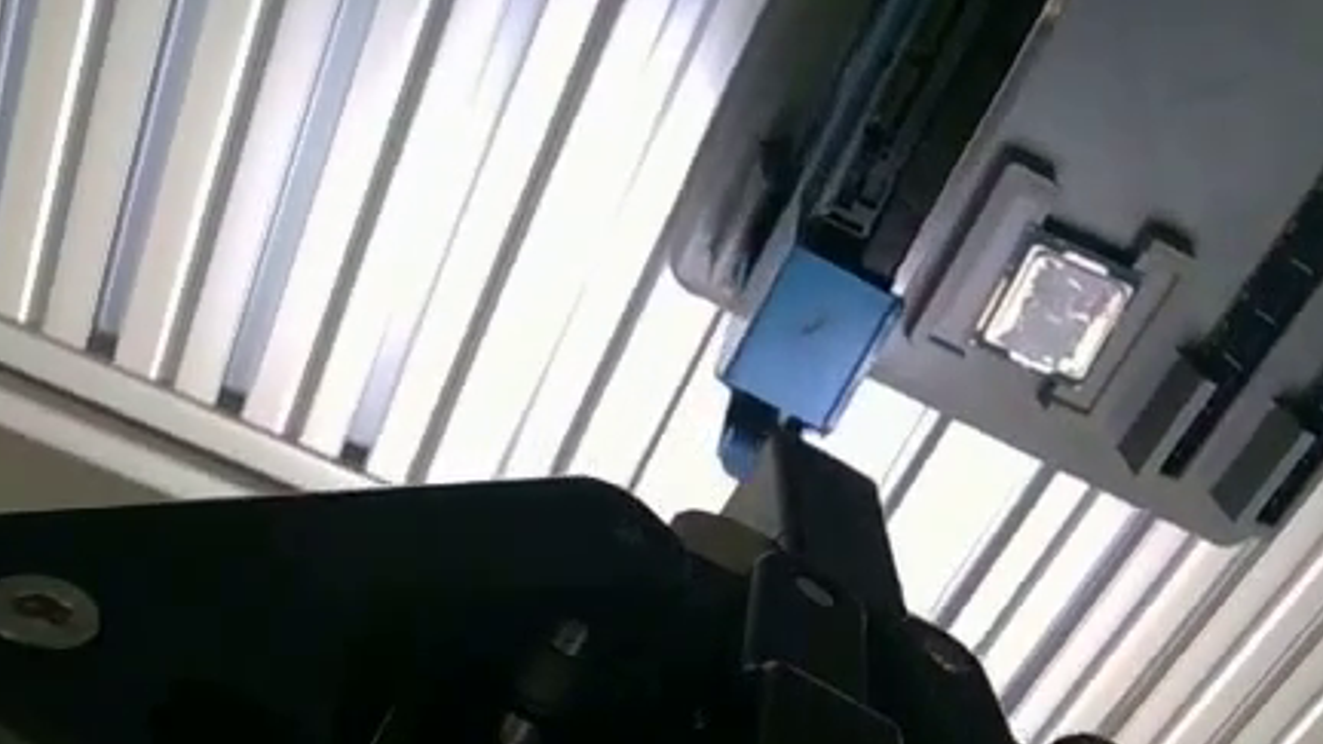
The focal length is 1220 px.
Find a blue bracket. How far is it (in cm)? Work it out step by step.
Pixel: (810, 341)
Endpoints: (732, 474), (850, 273)
Apparent size = sqrt((850 - 732)^2 + (474 - 273)^2) = 233 px
Real size: about 4.0 cm
Depth = focal length * real size / apparent size = 1220 * 4.0 / 233 = 20.9 cm
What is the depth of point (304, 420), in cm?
37.9
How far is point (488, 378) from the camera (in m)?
0.37
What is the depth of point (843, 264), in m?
0.20
